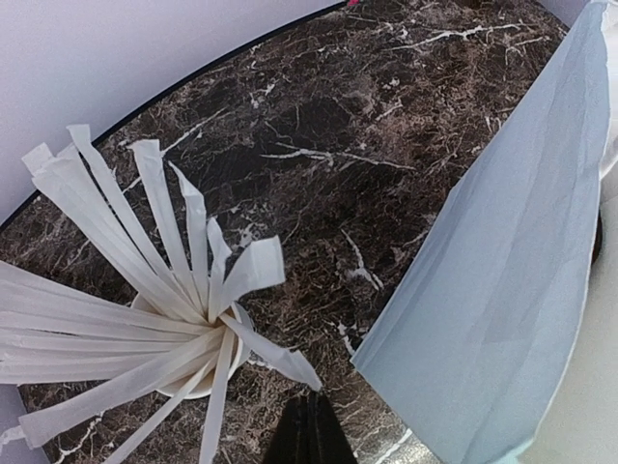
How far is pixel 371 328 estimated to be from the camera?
0.972 feet

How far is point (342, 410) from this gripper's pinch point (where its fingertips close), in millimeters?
221

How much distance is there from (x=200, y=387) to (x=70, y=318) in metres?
0.098

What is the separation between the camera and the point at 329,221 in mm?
333

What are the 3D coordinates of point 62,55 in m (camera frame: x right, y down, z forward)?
(-0.282, -0.210, 0.281)

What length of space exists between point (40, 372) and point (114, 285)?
0.214 meters

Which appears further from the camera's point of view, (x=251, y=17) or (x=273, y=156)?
(x=251, y=17)

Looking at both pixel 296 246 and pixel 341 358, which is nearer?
pixel 341 358

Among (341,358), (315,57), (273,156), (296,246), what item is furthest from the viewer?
(315,57)

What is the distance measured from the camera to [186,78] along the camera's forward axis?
0.425 meters

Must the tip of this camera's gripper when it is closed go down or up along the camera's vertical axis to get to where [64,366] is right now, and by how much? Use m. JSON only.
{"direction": "down", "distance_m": 0.021}

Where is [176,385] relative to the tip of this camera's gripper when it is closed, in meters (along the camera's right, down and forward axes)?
(-0.087, 0.049, 0.105)

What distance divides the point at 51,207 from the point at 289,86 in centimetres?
36.6

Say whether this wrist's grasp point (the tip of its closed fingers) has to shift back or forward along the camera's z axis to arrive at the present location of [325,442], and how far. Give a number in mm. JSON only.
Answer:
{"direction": "back", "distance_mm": 26}

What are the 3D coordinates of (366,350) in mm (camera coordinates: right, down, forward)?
(56, 100, 269)

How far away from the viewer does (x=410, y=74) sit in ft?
1.248

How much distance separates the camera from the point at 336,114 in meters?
0.370

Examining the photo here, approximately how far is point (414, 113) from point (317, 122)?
118 millimetres

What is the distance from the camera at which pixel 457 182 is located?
0.332m

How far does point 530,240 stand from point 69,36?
44.7 centimetres

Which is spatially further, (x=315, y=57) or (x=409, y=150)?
(x=315, y=57)

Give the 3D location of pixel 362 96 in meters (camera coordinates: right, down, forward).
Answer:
(0.075, -0.166, 0.375)

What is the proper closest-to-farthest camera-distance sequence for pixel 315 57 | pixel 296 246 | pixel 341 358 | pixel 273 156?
pixel 341 358 → pixel 296 246 → pixel 273 156 → pixel 315 57

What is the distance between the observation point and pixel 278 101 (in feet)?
1.253

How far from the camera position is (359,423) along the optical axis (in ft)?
0.901

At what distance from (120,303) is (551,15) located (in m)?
0.854

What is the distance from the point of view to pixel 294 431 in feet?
0.232
